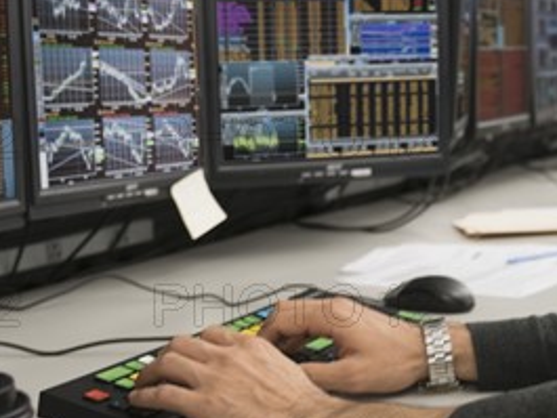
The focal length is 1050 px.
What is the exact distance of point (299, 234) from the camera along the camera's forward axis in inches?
79.7

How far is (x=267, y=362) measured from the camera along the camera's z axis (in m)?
1.00

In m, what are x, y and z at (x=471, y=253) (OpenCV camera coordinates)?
(0.33, 0.08, 1.79)

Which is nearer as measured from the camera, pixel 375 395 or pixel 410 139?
pixel 375 395

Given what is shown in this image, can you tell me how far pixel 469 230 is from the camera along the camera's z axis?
6.47ft

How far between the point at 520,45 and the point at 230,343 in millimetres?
1883

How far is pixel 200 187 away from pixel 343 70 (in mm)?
349

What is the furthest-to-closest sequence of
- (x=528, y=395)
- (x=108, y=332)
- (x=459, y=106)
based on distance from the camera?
(x=459, y=106), (x=108, y=332), (x=528, y=395)

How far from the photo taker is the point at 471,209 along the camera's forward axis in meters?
2.34

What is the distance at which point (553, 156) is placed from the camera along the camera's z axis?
11.1 ft

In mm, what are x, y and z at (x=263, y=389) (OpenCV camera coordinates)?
(-13, 164, 959)

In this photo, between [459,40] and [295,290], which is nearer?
[295,290]

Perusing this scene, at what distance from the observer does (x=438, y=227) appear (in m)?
2.09

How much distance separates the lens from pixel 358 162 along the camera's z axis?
6.18ft

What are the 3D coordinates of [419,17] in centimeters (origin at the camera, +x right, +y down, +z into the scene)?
(26, -35, 188)

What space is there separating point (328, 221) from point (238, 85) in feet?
1.61

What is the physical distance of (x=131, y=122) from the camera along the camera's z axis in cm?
160

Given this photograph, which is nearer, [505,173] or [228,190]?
[228,190]

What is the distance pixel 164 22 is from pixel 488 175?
148cm

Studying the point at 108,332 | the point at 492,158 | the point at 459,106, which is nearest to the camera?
the point at 108,332

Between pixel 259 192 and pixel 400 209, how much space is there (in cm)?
41

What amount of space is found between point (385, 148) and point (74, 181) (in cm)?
63

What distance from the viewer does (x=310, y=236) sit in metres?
2.00
